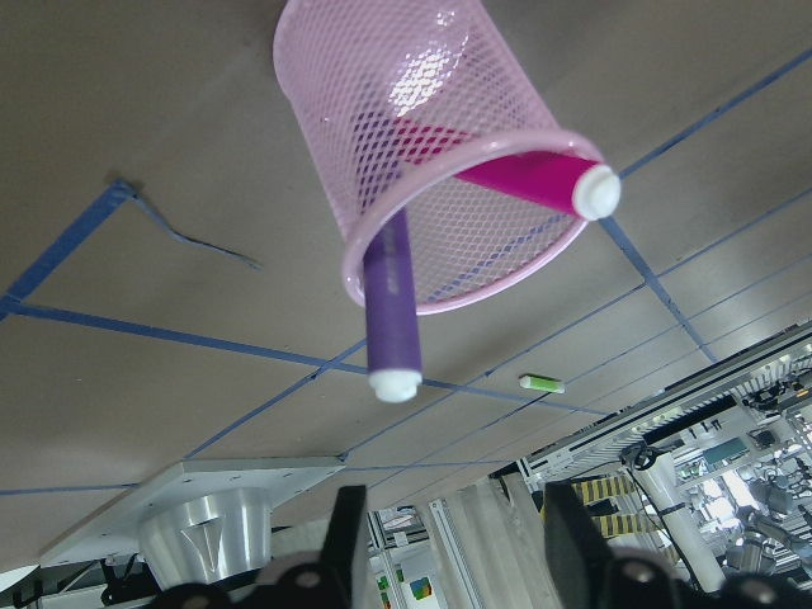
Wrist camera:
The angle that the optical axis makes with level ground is 25°.
